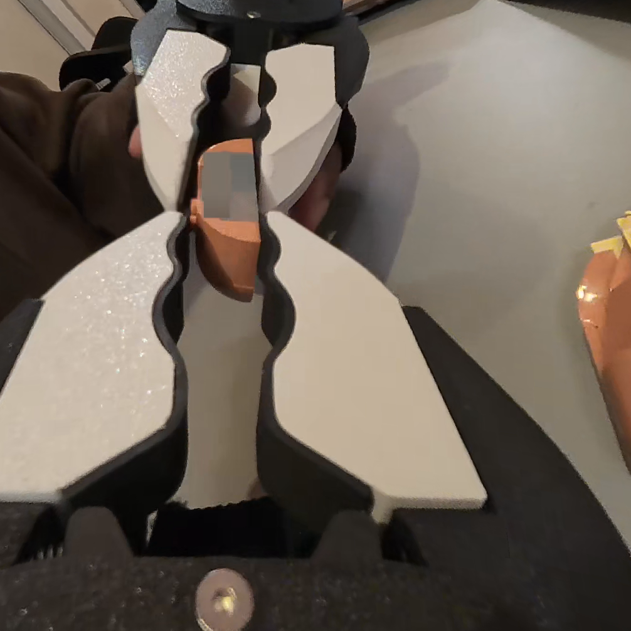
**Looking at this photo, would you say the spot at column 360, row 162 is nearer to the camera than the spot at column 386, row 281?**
No.

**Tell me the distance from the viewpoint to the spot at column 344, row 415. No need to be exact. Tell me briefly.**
8cm or so.

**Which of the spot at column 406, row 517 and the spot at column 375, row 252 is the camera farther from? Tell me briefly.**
The spot at column 375, row 252 is further.

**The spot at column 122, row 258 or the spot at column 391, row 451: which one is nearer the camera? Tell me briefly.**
Should be the spot at column 391, row 451.

